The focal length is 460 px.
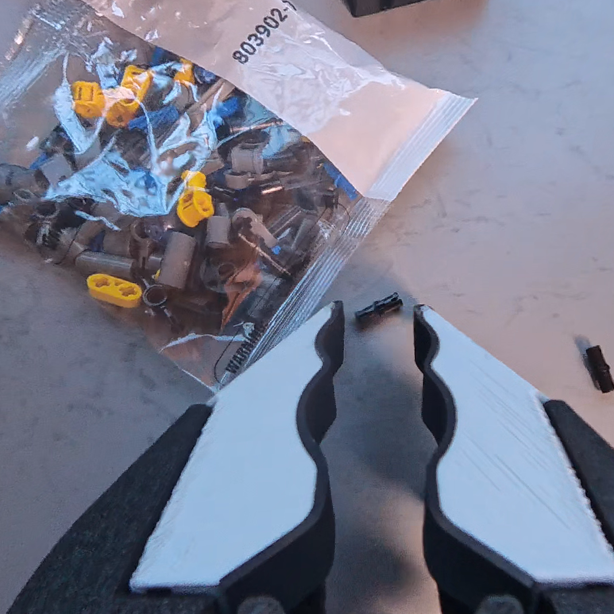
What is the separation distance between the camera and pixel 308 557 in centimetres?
6.7

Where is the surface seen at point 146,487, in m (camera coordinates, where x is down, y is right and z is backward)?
(0.031, -0.025, -0.079)

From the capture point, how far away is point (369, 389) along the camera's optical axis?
0.487 ft

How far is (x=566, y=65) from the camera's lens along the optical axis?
0.559 feet

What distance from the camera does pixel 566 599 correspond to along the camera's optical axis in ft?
0.171

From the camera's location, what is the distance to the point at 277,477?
77 mm

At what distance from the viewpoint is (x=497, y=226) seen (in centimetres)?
15.8

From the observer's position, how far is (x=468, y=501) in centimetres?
6.8

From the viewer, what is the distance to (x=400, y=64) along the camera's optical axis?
17.6 cm

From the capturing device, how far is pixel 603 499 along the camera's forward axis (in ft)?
0.210
